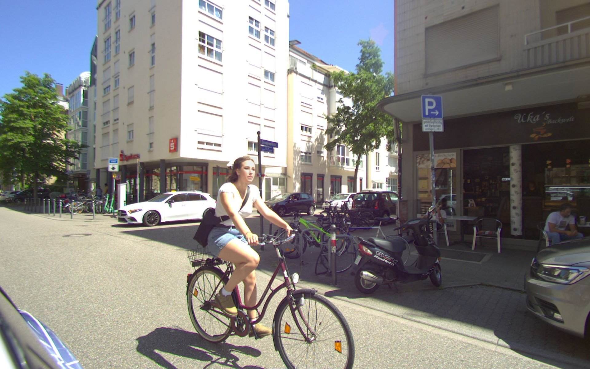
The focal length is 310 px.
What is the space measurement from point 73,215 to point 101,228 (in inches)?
332

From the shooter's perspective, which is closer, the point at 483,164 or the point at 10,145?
the point at 483,164

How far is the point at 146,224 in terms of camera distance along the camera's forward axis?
1204 cm

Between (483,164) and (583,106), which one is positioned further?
(483,164)

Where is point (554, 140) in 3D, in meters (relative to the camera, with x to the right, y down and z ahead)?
(6.04, -0.95, 7.01)

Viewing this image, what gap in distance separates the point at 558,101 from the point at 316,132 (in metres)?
24.0

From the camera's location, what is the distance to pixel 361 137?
27.4 m

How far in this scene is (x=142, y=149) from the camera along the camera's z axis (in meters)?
21.5

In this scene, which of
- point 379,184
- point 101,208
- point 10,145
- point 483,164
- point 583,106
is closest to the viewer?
point 583,106

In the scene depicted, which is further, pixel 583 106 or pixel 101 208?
pixel 101 208

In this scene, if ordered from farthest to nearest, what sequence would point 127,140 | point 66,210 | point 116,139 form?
point 116,139 → point 127,140 → point 66,210

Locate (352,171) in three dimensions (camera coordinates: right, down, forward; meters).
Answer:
(6.85, -1.30, 34.02)

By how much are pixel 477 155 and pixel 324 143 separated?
78.1 ft

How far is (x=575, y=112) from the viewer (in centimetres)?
676

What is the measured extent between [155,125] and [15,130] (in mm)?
20262

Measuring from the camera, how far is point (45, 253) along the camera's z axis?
6.88 m

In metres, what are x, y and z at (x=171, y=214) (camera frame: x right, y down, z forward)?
(-4.93, 1.25, 12.72)

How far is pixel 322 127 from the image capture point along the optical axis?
31460mm

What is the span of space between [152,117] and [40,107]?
1890 cm

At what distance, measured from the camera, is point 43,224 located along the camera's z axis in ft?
44.9

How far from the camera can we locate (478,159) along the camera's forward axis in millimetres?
7943

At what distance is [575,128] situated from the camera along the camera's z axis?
673 cm

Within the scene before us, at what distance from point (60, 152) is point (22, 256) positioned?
3087 centimetres
